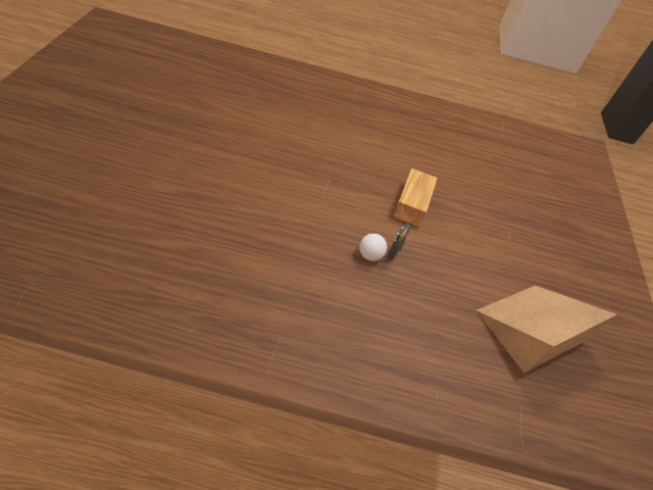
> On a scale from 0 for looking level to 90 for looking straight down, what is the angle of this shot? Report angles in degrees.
49 degrees.
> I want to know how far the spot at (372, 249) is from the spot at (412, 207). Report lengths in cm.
11.0 centimetres.
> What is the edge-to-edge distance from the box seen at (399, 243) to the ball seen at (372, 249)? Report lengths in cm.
0.5 centimetres.
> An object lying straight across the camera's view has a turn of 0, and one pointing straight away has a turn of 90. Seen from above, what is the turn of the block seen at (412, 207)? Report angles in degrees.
70 degrees.
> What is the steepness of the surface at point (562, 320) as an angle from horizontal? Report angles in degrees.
36 degrees.
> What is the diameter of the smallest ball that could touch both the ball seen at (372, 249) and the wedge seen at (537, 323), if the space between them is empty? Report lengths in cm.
14.4 centimetres.
